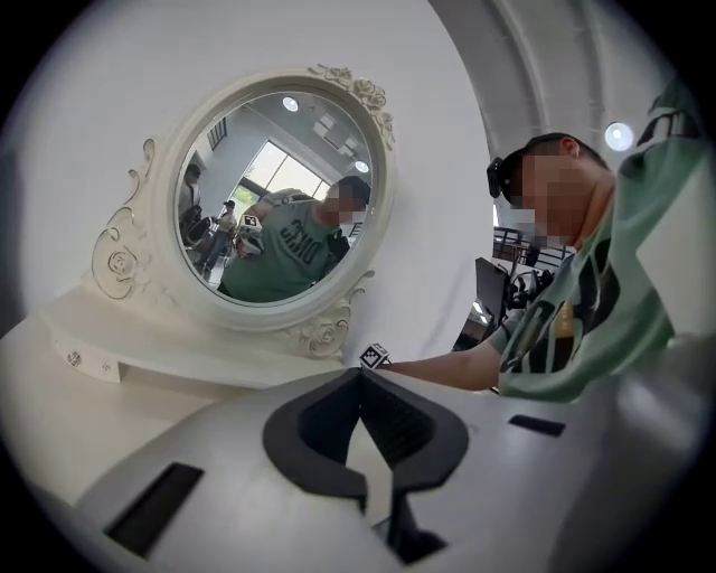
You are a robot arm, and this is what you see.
Query: Can you estimate how far pixel (x=368, y=235) is from pixel (x=276, y=213)?
(A) 0.112 m
(B) 0.244 m
Result: (B)
Query: Find the distance between pixel (x=322, y=215) and the camera.
(A) 0.409 m
(B) 0.272 m
(C) 0.180 m
(D) 0.616 m
Result: (A)
Query: At what distance from the camera does pixel (x=388, y=181) appear?
(A) 0.434 m
(B) 0.283 m
(C) 0.665 m
Result: (A)
